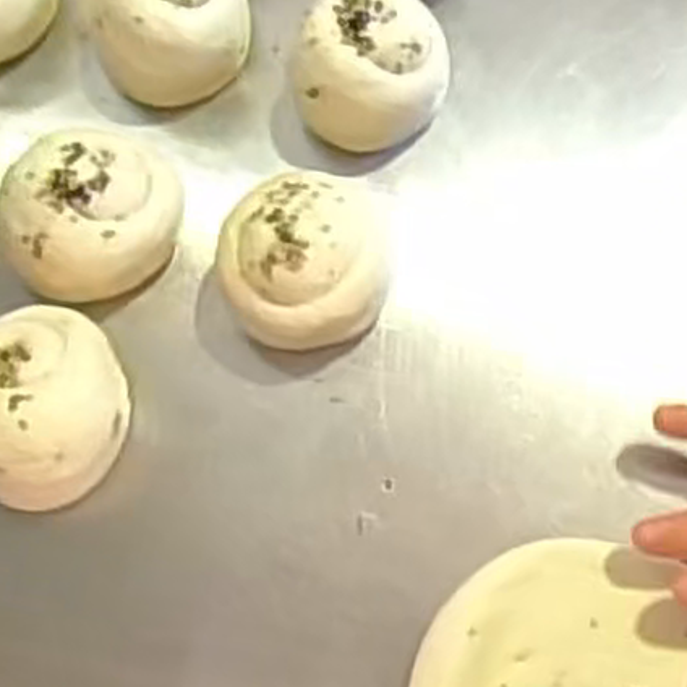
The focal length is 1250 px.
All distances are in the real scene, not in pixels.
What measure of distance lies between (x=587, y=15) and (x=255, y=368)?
8.02 inches

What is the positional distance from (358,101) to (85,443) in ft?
0.526

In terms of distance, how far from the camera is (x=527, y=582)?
44.1 centimetres

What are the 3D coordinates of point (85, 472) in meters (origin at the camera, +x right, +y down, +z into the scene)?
(-0.091, 0.045, 0.458)

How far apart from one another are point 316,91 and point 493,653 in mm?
217

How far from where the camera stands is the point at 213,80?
0.513 m

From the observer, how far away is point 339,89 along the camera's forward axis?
1.551ft

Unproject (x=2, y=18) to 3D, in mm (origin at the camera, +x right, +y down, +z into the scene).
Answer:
(-136, -130, 510)

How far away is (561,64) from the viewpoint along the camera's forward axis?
1.728 feet

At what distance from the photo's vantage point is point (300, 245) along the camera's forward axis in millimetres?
444

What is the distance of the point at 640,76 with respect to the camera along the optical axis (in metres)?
0.527

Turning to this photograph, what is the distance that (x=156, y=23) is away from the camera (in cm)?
48.1

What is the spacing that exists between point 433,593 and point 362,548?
0.031 metres

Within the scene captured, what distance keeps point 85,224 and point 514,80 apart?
19.2cm

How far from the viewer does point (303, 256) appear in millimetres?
444

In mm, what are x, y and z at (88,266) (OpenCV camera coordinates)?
(-93, -29, 470)

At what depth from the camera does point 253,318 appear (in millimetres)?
461
